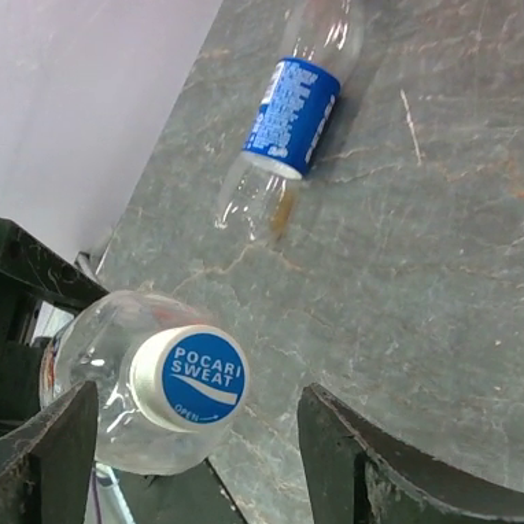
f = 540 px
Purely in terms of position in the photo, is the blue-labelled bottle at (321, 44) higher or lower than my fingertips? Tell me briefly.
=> The blue-labelled bottle at (321, 44) is higher in the photo.
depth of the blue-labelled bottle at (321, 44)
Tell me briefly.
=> 16.7 in or so.
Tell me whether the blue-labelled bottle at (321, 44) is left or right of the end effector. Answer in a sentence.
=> Pretty sure it's right.
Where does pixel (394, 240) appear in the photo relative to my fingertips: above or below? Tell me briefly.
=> In the photo, pixel (394, 240) is above the fingertips.
